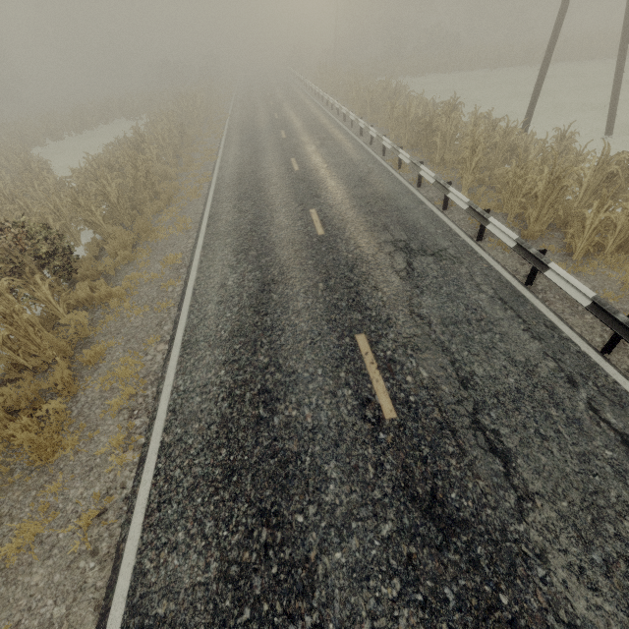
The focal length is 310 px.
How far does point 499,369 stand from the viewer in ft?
16.8

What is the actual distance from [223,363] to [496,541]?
4.70 metres

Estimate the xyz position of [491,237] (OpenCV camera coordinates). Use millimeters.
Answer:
(4777, -2077, 8469)

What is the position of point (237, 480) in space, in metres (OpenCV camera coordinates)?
(-1.05, 2.25, 4.28)

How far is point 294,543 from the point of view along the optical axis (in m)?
3.66

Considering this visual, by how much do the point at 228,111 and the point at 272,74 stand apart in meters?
26.0

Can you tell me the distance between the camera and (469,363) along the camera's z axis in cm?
525

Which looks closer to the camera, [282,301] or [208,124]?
[282,301]

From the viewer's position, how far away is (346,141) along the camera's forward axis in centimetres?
1612

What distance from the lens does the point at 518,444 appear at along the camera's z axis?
13.8 ft

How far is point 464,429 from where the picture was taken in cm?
441

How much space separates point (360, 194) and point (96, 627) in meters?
11.3

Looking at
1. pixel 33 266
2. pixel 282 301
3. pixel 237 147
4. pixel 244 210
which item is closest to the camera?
pixel 282 301

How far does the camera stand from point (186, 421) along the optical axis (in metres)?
5.09

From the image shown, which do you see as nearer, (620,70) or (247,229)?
(247,229)

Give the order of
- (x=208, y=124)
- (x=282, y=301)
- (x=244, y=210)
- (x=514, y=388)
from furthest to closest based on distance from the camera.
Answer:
(x=208, y=124) → (x=244, y=210) → (x=282, y=301) → (x=514, y=388)

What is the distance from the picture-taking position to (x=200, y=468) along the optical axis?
176 inches

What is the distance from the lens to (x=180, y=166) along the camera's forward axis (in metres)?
16.5

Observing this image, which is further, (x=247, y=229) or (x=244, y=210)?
(x=244, y=210)

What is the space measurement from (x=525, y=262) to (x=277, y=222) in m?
6.82

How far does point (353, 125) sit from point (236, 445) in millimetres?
20192
